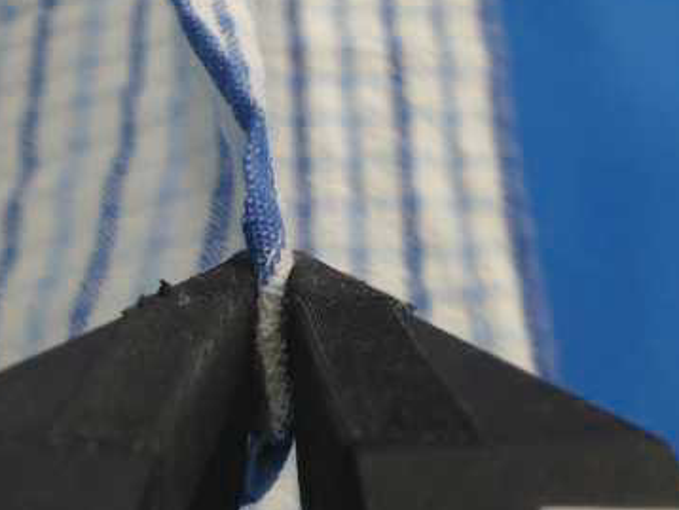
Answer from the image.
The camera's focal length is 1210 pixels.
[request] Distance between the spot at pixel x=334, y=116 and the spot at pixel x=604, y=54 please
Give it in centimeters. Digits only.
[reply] 8.2
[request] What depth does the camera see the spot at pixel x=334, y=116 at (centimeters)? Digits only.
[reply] 30.3
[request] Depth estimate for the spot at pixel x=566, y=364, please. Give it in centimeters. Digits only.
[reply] 27.9
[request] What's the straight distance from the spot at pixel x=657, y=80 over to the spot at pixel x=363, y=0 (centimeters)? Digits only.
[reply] 8.3
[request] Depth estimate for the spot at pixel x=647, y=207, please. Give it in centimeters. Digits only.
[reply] 30.8
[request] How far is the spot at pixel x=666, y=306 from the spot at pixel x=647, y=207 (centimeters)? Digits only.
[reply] 2.9
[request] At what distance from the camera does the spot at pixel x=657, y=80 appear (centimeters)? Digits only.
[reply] 33.2
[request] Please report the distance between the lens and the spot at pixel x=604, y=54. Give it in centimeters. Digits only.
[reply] 33.4
